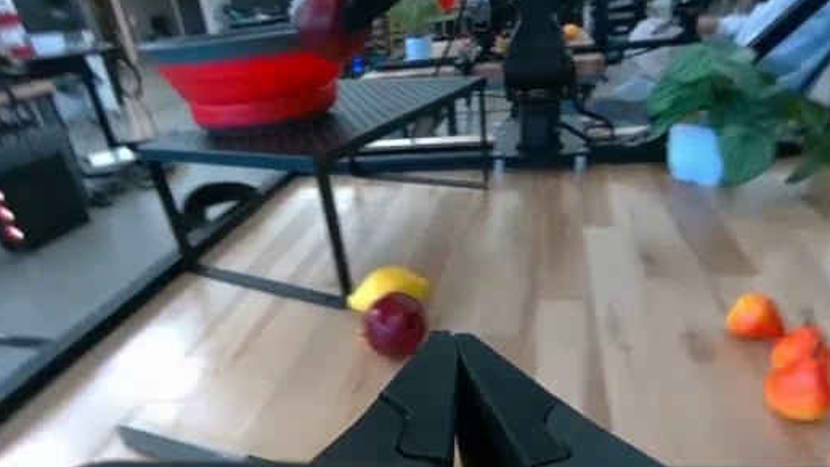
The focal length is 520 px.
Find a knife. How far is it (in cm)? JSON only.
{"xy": [151, 445], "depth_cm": 32.9}
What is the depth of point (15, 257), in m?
3.000
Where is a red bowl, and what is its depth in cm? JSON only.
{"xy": [251, 81], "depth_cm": 42.9}
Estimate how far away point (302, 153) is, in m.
0.399
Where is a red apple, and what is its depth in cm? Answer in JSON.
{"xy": [394, 318], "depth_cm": 36.9}
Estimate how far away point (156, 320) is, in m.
0.476
